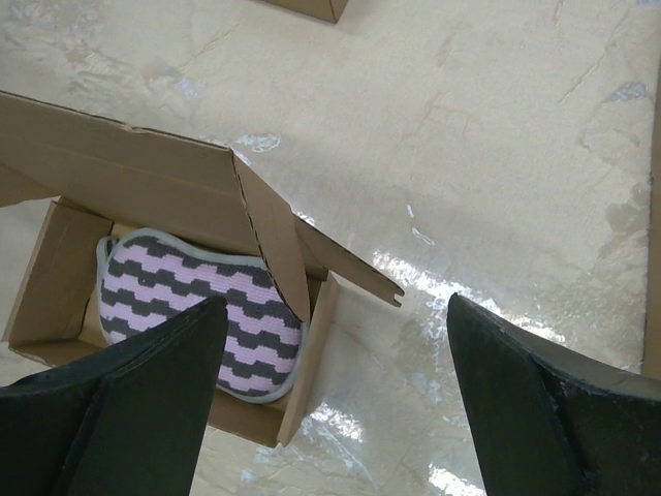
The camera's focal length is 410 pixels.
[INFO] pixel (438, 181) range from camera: 26.8 cm
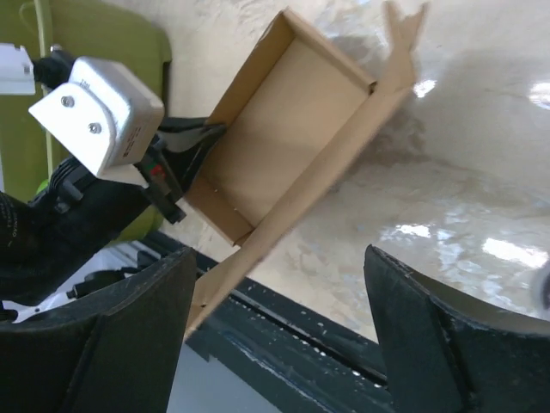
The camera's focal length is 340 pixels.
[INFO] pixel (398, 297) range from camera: 10.4 cm
